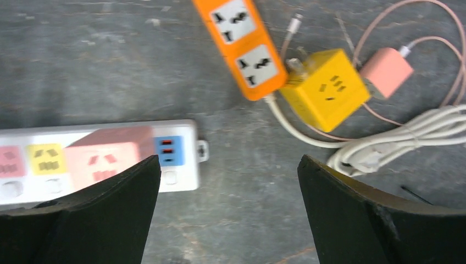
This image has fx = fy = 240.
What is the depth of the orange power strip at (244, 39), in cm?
23.5
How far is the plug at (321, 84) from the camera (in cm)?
24.7
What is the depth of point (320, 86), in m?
0.224
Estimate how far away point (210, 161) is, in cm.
29.7
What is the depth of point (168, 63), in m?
0.263
